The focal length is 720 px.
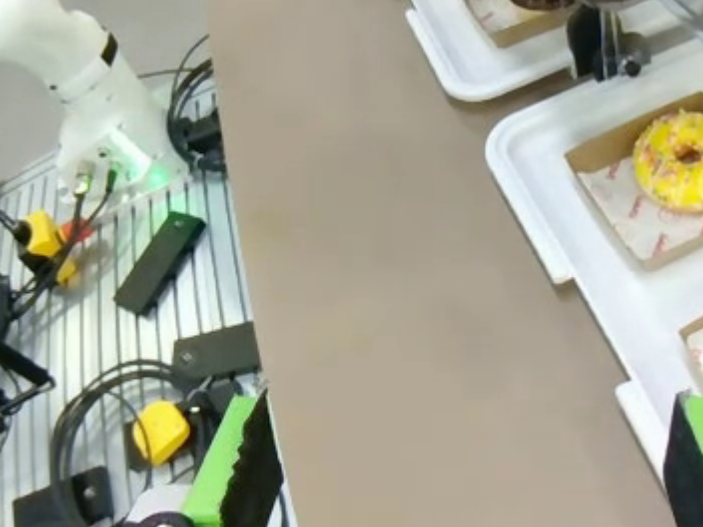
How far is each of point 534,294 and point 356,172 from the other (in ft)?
0.752

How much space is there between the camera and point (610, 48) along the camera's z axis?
0.585 meters

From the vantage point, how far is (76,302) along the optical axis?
3.186 ft

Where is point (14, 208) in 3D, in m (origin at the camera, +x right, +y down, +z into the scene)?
(-0.580, -0.087, 1.152)

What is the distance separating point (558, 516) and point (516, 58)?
0.444 meters

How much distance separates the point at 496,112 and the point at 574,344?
261mm

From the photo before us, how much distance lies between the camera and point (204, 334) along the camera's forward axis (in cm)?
83.8

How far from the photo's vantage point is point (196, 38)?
2.599 meters

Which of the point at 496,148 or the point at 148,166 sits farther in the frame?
the point at 148,166

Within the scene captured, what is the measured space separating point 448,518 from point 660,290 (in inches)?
9.07

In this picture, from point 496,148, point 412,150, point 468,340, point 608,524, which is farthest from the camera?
point 412,150

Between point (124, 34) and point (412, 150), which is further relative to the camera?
point (124, 34)

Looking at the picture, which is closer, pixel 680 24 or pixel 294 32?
pixel 680 24

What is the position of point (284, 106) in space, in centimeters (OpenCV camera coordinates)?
(-7.7, -17.5, 79.8)

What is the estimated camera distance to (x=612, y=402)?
1.615 feet

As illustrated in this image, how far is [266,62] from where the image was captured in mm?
858

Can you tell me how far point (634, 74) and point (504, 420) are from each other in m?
0.325

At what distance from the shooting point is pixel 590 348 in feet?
1.709

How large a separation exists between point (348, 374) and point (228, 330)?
28.1cm

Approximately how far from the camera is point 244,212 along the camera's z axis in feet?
2.389

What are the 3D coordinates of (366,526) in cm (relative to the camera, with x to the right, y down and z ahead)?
(0.8, 19.3, 51.0)

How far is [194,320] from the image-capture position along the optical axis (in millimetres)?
873

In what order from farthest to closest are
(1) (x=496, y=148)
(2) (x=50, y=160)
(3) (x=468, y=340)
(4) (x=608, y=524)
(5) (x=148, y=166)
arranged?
(2) (x=50, y=160)
(5) (x=148, y=166)
(1) (x=496, y=148)
(3) (x=468, y=340)
(4) (x=608, y=524)
